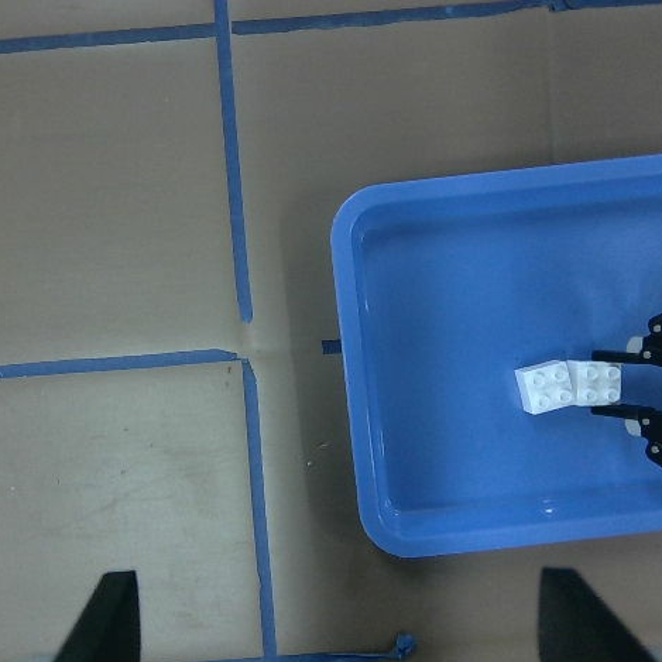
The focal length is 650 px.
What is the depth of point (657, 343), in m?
0.435
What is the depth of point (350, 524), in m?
0.499
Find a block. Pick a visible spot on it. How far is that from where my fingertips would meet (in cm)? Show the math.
Where the fingertips would meet: pixel (342, 575), depth: about 16.0 cm
Block: pixel (546, 388), depth: about 47.4 cm
Forward = object depth - fingertip depth = 47.4 - 16.0 = 31.4 cm
Right of the fingertips: about 17.2 cm
Down from the fingertips: about -2.1 cm
Total distance = sqrt(forward^2 + right^2 + down^2) = sqrt(31.4^2 + 17.2^2 + (-2.1)^2) = 35.9 cm
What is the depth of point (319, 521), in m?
0.499
